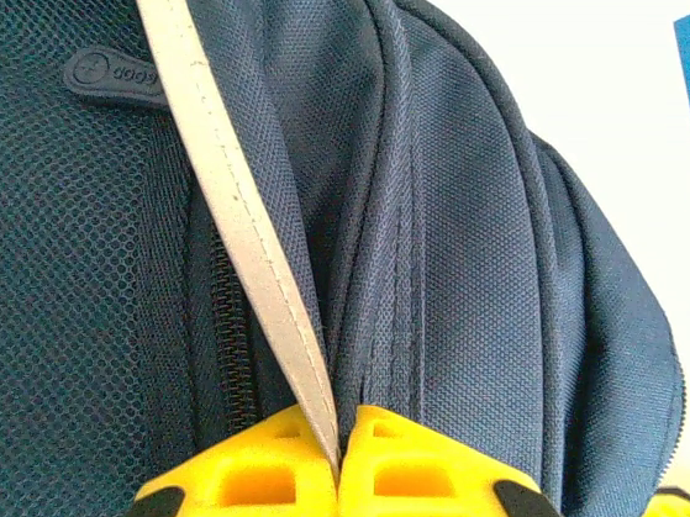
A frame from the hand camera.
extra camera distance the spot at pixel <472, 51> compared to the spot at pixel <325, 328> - 1.2 in
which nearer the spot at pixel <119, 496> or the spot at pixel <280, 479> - the spot at pixel <280, 479>
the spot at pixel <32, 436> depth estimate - 3.9 in
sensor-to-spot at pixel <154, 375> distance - 3.9 in
